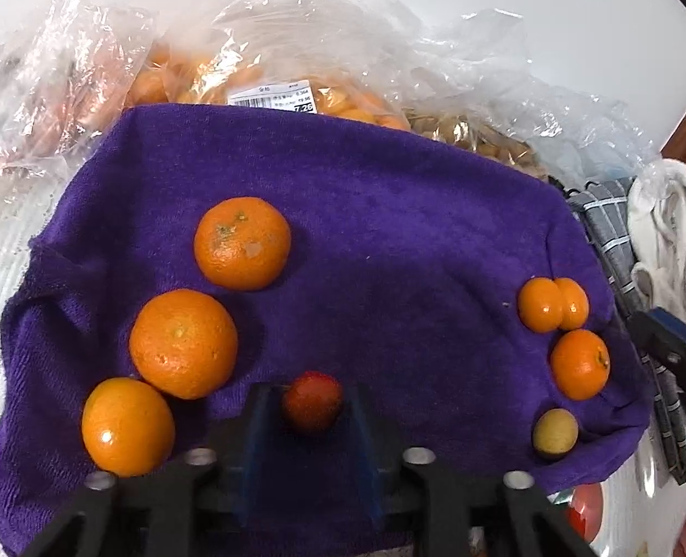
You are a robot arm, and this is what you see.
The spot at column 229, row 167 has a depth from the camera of 176 mm.
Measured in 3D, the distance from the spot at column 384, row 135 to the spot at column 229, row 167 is 95 mm.
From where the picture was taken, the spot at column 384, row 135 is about 196 mm away.
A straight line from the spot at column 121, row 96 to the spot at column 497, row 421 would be 285 mm long.
